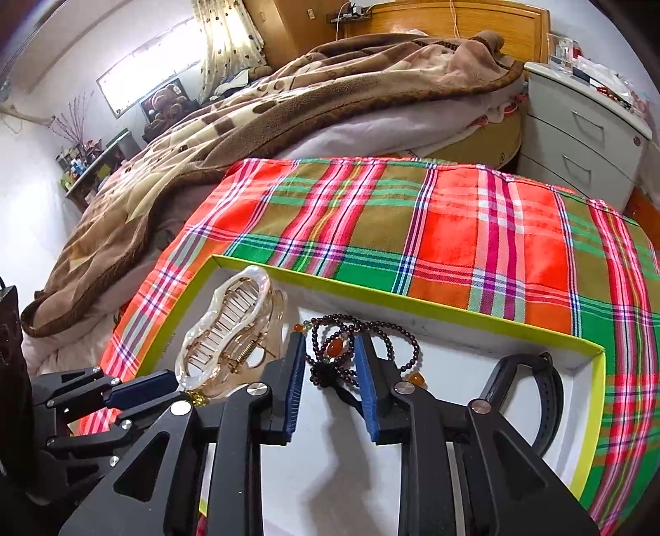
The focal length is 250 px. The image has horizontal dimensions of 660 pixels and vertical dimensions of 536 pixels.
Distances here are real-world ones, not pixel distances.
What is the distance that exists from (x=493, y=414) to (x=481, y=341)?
65 mm

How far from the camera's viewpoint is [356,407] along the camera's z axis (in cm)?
12.5

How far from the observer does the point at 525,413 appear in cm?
9.3

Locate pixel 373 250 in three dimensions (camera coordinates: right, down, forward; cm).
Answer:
(3.3, -2.0, 18.3)

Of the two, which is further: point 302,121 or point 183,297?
point 302,121

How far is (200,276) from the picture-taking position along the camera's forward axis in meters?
0.183

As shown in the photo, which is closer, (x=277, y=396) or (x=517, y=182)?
(x=277, y=396)

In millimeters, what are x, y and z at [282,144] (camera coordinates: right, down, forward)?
(-82, -236, 407)

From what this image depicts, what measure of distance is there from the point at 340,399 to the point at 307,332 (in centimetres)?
4.9

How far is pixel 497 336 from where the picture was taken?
0.107 meters

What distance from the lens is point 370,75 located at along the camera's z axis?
1.348 feet

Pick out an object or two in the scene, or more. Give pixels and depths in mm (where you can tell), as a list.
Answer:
- black watch strap (550, 401)
- red-and-green plaid cloth (453, 215): 175 mm
- dark beaded bracelet (324, 373)

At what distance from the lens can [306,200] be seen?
24.2cm

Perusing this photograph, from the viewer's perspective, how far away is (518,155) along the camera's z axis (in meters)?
0.559

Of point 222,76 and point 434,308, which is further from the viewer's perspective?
point 222,76

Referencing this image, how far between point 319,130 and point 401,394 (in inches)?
17.59

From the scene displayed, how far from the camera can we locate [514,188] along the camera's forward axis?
17.7 centimetres

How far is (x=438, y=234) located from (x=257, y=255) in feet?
0.499
